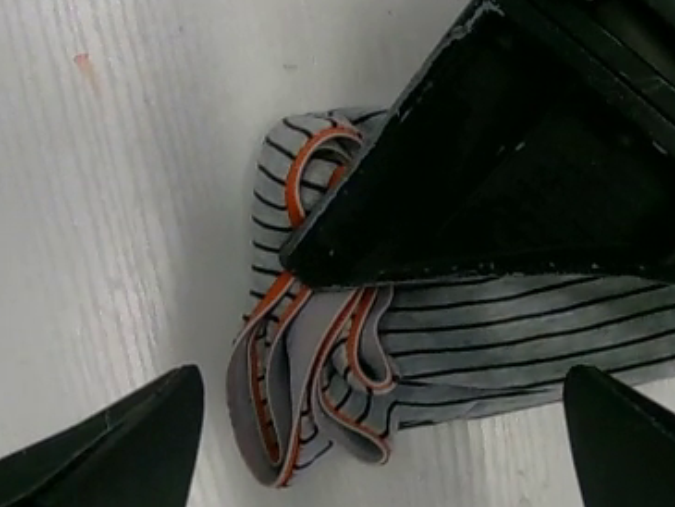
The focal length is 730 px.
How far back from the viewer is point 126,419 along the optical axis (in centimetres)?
11.6

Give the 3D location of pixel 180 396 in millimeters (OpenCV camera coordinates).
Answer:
(-29, 27, 137)

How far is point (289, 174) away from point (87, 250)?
0.057 meters

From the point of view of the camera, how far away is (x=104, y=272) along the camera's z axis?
0.195m

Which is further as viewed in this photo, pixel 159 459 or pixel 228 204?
pixel 228 204

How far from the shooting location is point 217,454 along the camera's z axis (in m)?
0.203

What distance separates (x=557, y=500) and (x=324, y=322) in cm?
9.0

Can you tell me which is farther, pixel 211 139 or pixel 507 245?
pixel 211 139

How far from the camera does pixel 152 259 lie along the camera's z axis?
0.642ft

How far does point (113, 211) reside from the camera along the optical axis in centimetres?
19.4

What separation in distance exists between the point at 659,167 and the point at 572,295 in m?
0.063

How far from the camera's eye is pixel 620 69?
0.397ft

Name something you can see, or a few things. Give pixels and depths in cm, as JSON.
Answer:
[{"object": "grey striped underwear", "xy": [559, 326], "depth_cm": 19.4}]

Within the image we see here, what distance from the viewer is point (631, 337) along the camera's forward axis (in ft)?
0.638

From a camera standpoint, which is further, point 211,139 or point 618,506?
point 211,139

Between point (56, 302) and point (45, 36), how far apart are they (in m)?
0.068

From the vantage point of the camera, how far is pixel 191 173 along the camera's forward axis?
194 mm

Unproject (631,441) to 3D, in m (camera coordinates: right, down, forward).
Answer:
(0.048, 0.030, 0.114)
